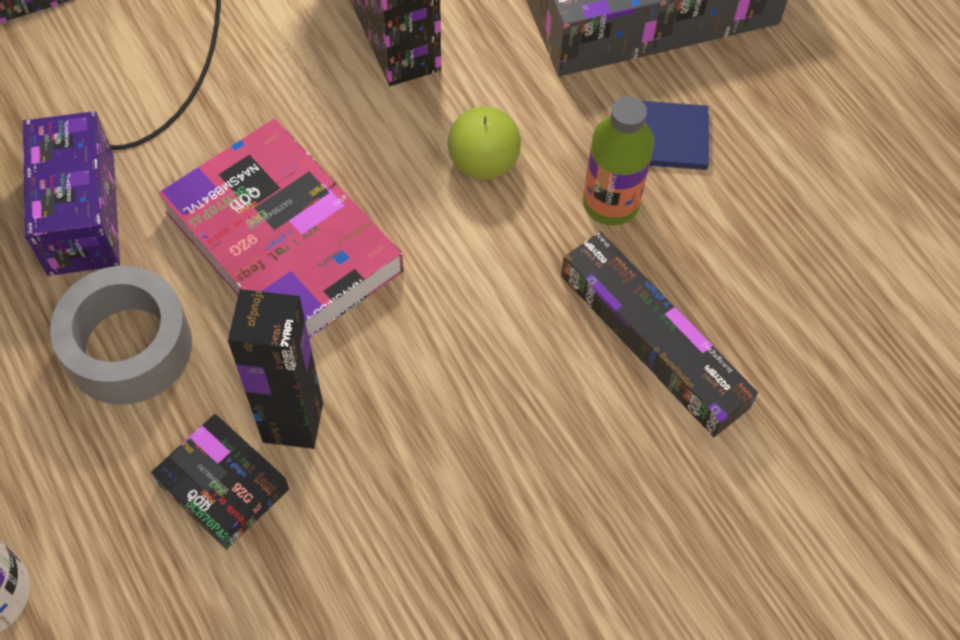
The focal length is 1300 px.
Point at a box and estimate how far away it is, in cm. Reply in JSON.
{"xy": [70, 193], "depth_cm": 115.4}
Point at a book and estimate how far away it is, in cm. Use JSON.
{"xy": [282, 226], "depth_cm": 118.8}
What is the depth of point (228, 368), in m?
1.158
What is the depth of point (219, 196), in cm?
120.1
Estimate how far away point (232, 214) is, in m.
1.193
